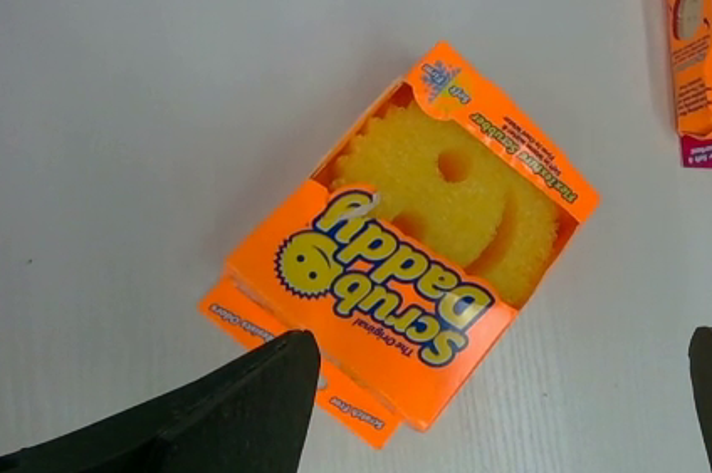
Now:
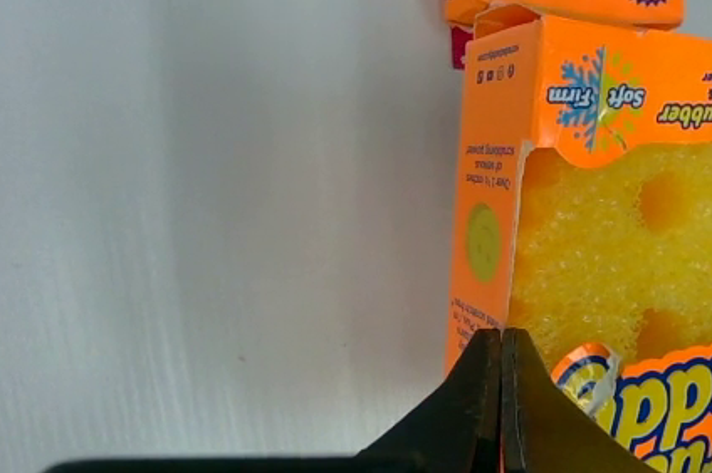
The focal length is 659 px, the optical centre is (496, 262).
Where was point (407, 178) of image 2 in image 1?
[654, 253]
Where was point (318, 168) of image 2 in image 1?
[593, 246]
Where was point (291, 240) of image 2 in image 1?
[576, 301]
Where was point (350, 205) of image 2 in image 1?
[615, 274]
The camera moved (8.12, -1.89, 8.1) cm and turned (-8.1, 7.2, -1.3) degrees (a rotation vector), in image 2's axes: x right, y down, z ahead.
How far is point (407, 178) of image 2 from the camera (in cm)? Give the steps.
Same point in image 1: (654, 253)
Lens distortion: small
Corrected for the turn = (654, 253) rotated by (8.1, -7.2, 1.3) degrees = (571, 163)
Parallax in x = 571 − 407 = 164 px
Pixels from centre = 571 − 496 = 75 px
Depth = (focal length × move right − pixels from centre × move ahead) / parallax = (659 × 8.12 − 75 × 8.1) / 164 = (5351.08 − 607.5) / 164 = 4743.58 / 164 = 28.9 cm
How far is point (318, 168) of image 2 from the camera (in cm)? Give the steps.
Same point in image 1: (593, 246)
Lens distortion: small
Corrected for the turn = (593, 246) rotated by (8.1, -7.2, 1.3) degrees = (511, 154)
Parallax in x = 511 − 318 = 193 px
Pixels from centre = 511 − 496 = 15 px
Depth = (focal length × move right − pixels from centre × move ahead) / parallax = (659 × 8.12 − 15 × 8.1) / 193 = (5351.08 − 121.5) / 193 = 5229.58 / 193 = 27.1 cm
